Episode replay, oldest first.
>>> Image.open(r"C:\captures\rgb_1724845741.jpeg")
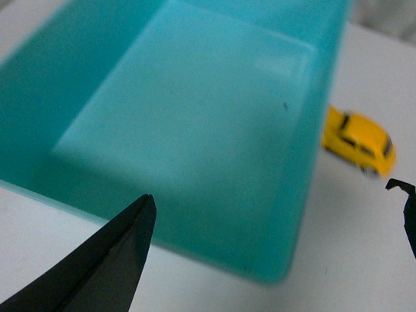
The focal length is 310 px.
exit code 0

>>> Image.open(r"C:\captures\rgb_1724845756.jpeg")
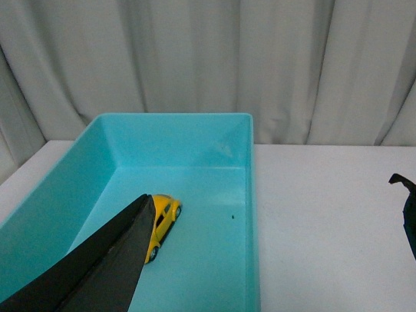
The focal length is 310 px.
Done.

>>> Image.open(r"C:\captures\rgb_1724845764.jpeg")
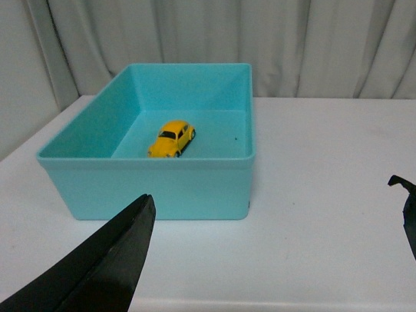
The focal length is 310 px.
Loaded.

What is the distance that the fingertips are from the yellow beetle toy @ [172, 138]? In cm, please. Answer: 41.7 cm
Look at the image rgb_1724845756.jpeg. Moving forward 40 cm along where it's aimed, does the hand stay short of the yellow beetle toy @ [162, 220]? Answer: no
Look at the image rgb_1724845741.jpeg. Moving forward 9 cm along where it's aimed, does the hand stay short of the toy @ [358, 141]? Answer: yes
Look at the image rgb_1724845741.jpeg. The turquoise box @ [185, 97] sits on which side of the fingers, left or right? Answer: left
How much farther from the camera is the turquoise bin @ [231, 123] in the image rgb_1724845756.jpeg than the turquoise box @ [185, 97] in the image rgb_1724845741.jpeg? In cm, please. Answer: 9.1 cm
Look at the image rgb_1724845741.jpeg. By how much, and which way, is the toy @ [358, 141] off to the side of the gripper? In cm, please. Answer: right by 10.7 cm
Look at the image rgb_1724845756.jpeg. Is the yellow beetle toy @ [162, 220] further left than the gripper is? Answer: yes
